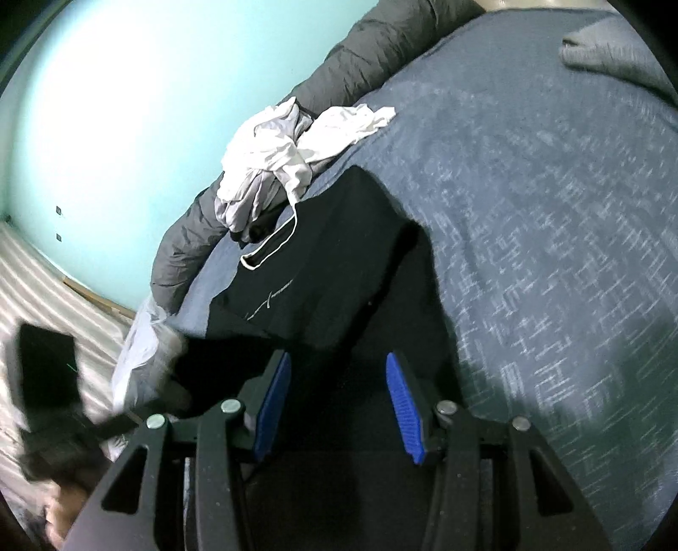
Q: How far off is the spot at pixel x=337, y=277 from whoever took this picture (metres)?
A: About 0.259 m.
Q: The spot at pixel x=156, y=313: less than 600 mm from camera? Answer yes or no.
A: No.
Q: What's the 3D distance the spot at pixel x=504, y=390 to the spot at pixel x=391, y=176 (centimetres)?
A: About 27.2 cm.
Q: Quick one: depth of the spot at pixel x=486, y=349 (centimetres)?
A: About 13.3 cm.
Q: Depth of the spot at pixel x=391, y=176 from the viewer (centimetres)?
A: About 30.0 cm.
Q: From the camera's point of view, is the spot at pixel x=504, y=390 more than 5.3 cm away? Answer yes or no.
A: Yes.
